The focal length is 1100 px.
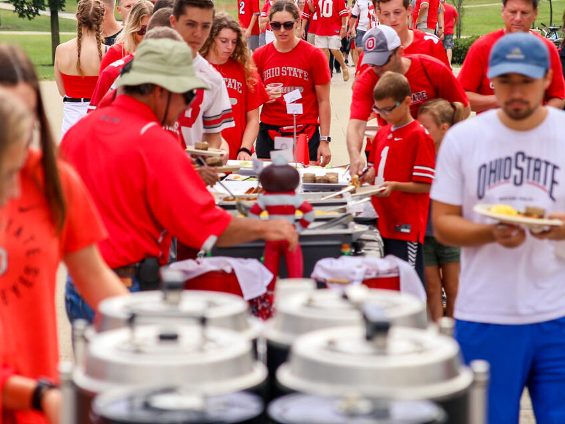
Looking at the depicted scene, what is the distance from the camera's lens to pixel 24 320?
2.81 metres

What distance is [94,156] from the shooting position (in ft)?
13.7

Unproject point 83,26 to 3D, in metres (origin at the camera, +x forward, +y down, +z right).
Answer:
(8.43, -1.42, -1.53)

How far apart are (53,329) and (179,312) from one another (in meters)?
0.80

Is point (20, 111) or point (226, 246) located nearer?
point (20, 111)

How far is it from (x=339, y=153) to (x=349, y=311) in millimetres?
11413

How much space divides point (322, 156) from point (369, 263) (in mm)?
3391

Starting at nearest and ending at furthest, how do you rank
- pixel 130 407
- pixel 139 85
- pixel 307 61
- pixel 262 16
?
pixel 130 407, pixel 139 85, pixel 307 61, pixel 262 16

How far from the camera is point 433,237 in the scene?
250 inches

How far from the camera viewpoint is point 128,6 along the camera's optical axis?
1040 centimetres

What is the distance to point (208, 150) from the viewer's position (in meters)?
5.95

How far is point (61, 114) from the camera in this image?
1680cm

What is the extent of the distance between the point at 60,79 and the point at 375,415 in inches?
285

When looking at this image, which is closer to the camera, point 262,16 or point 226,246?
point 226,246

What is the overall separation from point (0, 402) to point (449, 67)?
5.04 m

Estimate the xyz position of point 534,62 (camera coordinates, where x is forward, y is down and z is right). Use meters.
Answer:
(3.59, -0.49, 0.83)

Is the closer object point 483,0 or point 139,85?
point 139,85

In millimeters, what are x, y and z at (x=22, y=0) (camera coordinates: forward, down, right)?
(28787, -5519, -6808)

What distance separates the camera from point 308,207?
4.64m

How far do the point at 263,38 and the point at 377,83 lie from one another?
11.3 m

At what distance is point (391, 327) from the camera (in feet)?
7.08

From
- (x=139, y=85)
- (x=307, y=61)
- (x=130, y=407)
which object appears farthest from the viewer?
(x=307, y=61)

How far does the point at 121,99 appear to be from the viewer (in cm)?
422
